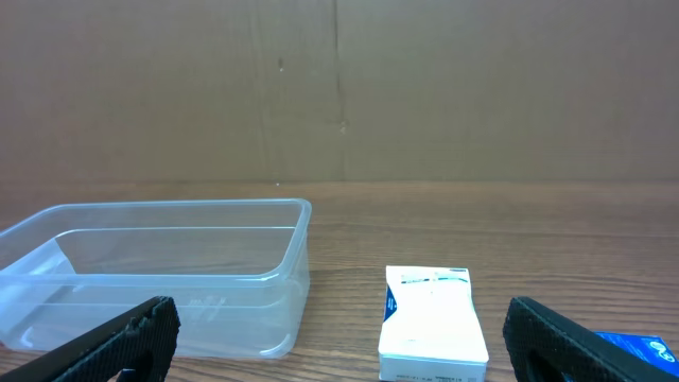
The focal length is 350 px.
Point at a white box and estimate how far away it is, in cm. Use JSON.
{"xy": [432, 344], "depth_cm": 26.0}
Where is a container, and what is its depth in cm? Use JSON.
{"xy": [98, 256], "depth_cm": 42.7}
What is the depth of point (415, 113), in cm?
57.8
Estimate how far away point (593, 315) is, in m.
0.32
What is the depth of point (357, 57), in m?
0.56
